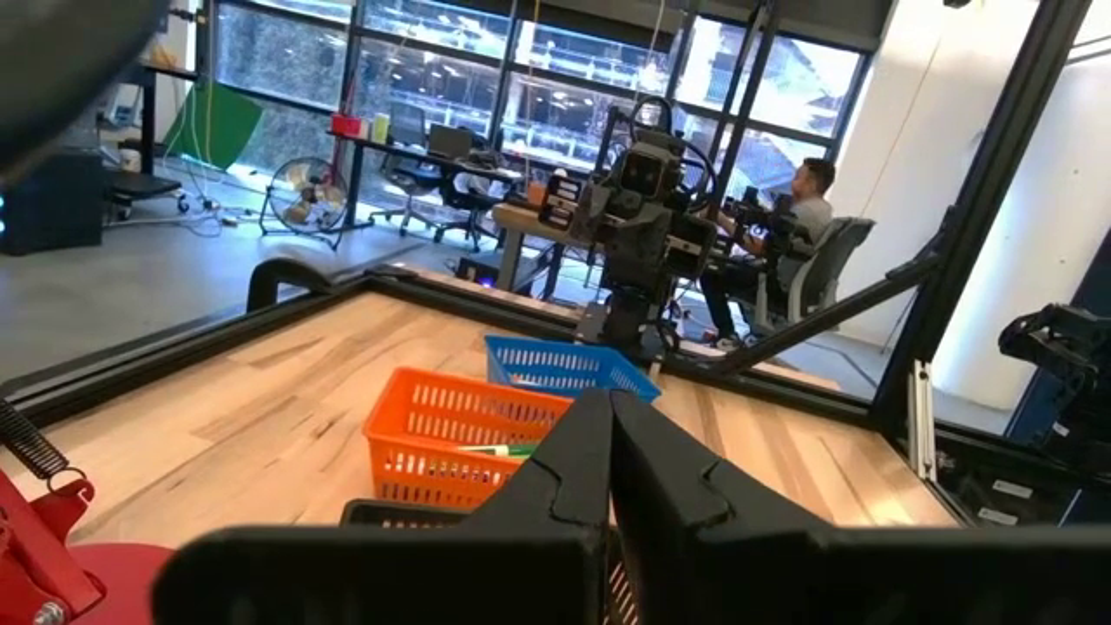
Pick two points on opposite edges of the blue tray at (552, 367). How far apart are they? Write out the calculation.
Actual size: about 16.0 cm
Opposite edges: (487, 361), (648, 378)
Size in pixels = sqrt((648 - 487)^2 + (378 - 361)^2) = 162 px
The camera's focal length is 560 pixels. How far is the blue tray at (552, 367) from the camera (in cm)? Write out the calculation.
Depth = focal length * actual size / size in pixels = 560 * 16.0 / 162 = 55.3 cm
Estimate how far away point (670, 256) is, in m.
0.598
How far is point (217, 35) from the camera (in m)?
4.145
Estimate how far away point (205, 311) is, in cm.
261.5
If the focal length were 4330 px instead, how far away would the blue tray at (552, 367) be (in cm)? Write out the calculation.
Depth = focal length * actual size / size in pixels = 4330 * 16.0 / 162 = 427.7 cm
